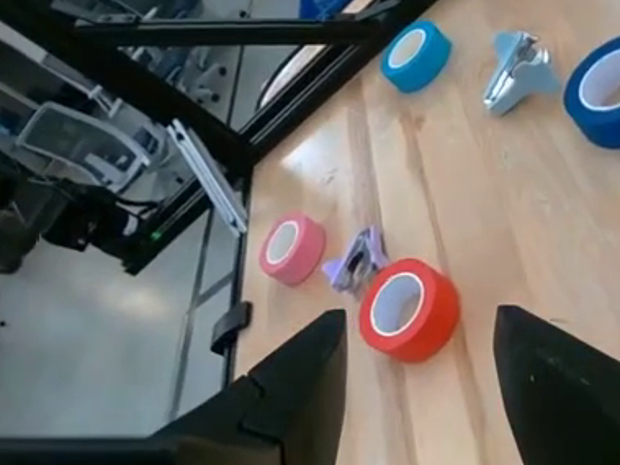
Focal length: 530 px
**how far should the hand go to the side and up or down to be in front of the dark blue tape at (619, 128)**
Right: 12.2 centimetres, up: 1.2 centimetres.

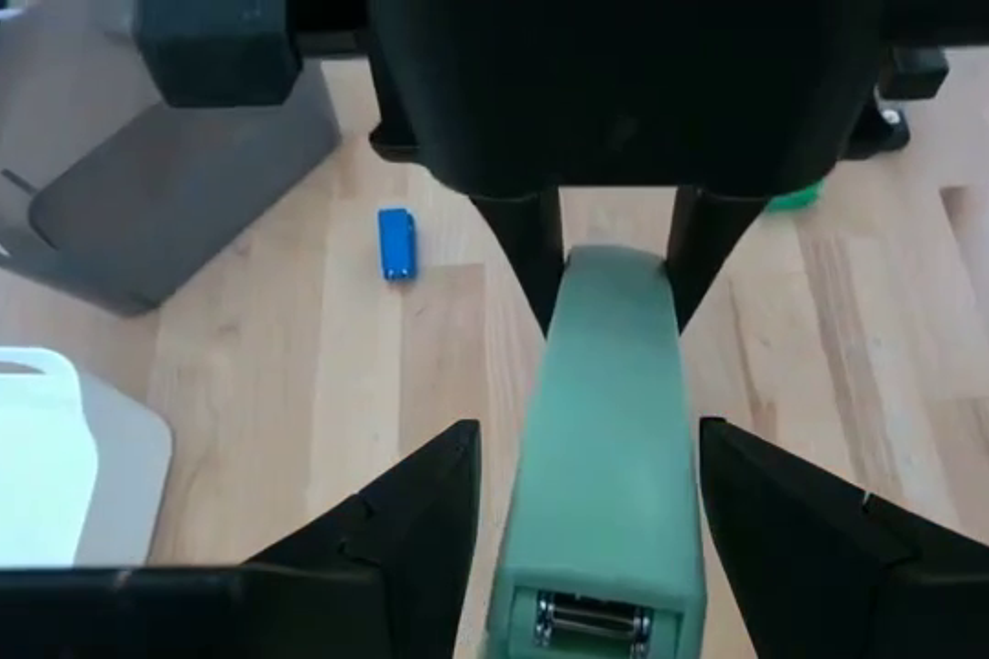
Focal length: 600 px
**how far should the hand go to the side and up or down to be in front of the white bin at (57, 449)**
Left: 26.3 centimetres, down: 10.8 centimetres.

